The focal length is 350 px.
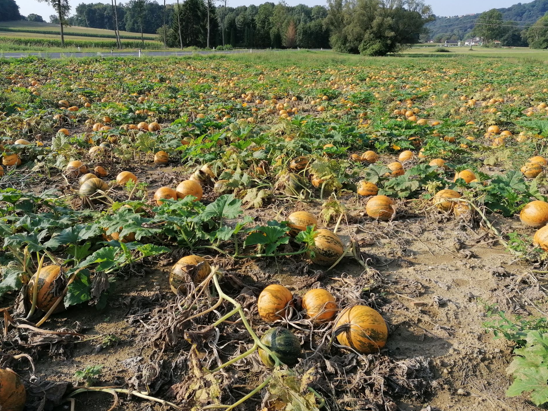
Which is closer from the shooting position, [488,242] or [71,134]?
[488,242]

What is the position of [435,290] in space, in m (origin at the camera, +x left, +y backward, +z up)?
(-1.46, -3.20, -0.77)

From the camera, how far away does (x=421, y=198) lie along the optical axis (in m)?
4.83

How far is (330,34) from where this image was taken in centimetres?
6011

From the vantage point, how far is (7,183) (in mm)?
5385

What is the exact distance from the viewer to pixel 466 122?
8915mm

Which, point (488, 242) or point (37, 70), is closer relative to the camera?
point (488, 242)

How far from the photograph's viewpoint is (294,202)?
16.1 ft

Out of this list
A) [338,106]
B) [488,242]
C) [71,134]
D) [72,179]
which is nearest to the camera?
[488,242]

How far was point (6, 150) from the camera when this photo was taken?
6.19 m

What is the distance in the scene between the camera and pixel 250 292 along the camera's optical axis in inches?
117

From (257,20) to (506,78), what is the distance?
70.2 metres

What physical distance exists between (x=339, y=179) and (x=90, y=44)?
5256 cm

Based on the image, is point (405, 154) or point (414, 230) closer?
point (414, 230)

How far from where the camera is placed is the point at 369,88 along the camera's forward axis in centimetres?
1532

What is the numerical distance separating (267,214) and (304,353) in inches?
92.3

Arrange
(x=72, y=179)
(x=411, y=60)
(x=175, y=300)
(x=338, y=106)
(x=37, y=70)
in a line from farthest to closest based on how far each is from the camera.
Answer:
(x=411, y=60), (x=37, y=70), (x=338, y=106), (x=72, y=179), (x=175, y=300)

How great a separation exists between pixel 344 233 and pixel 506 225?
1.94 metres

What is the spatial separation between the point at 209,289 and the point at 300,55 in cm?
3568

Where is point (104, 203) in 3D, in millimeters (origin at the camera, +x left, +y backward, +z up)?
(2267, -4714, 24)

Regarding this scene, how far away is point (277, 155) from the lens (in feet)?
18.9

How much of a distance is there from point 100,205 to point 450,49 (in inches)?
3566

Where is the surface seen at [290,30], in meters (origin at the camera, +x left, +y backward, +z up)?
(-3.50, -76.39, 37.54)
